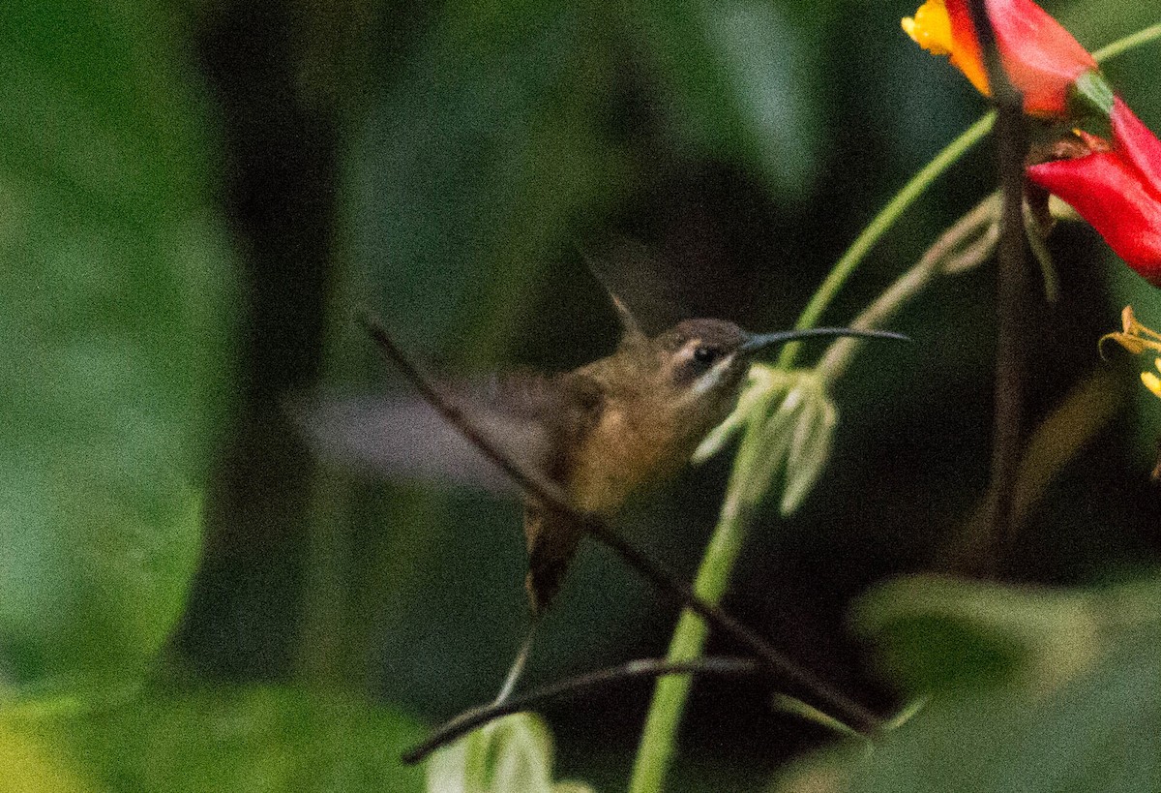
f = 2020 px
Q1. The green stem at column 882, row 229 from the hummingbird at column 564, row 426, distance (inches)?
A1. 2.9

